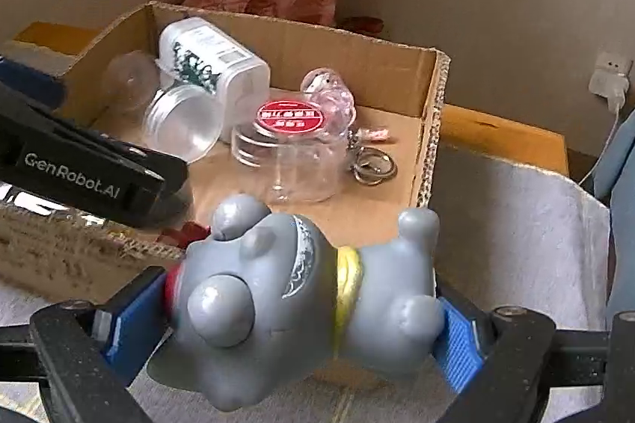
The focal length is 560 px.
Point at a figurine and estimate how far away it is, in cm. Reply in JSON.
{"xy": [262, 302], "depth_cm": 11.1}
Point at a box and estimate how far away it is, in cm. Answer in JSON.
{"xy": [58, 255], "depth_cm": 26.4}
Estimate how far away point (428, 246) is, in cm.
12.7
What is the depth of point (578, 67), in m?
1.14
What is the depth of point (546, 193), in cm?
40.2
